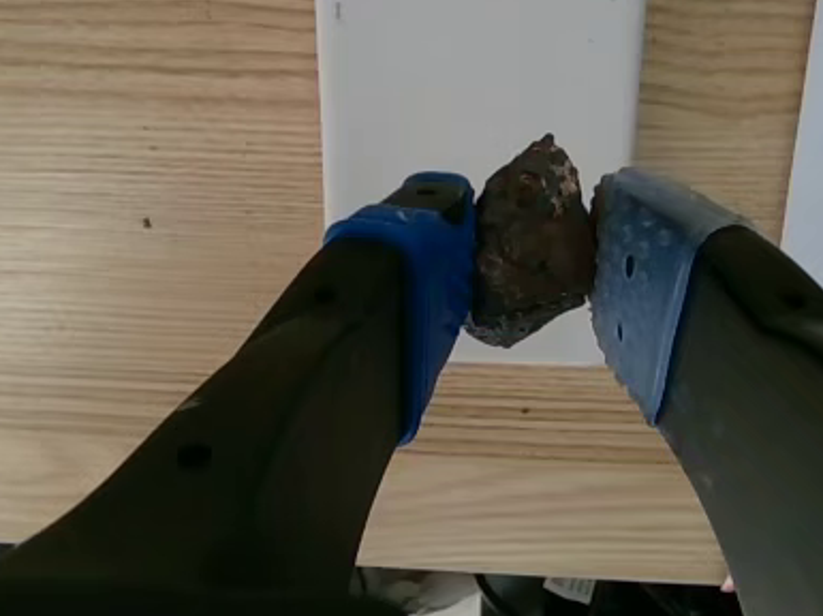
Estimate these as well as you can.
3D distance between the bench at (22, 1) and the mineral at (531, 238) (centimeters)	11.7
width across the mineral (centimeters)	1.9
closer one (the bench, the mineral)	mineral
the mineral max extent (centimeters)	3.3
